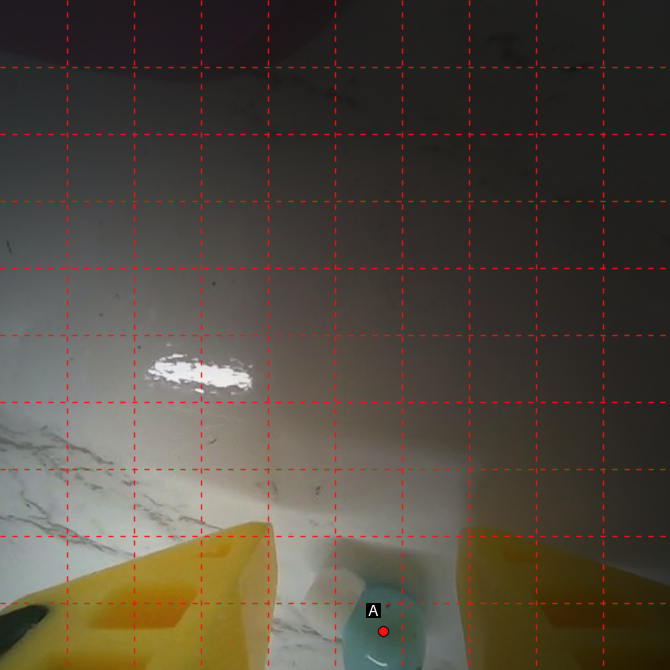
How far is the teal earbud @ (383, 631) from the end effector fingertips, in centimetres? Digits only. 1.8
